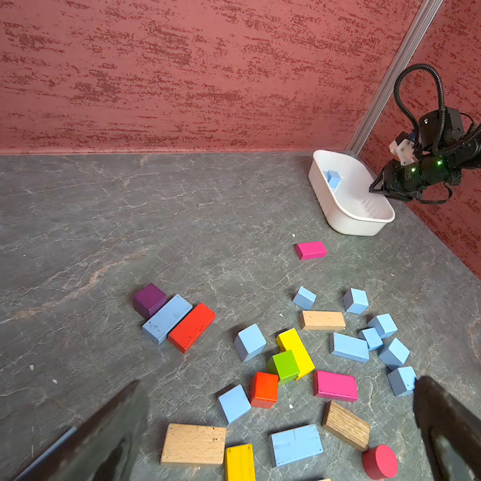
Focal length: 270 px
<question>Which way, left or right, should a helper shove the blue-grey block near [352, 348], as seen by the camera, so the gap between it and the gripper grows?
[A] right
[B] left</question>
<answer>A</answer>
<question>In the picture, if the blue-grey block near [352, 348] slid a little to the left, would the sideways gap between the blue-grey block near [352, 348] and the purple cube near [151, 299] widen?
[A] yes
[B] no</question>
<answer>B</answer>
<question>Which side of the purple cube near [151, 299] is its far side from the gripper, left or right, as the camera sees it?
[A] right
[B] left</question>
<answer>B</answer>
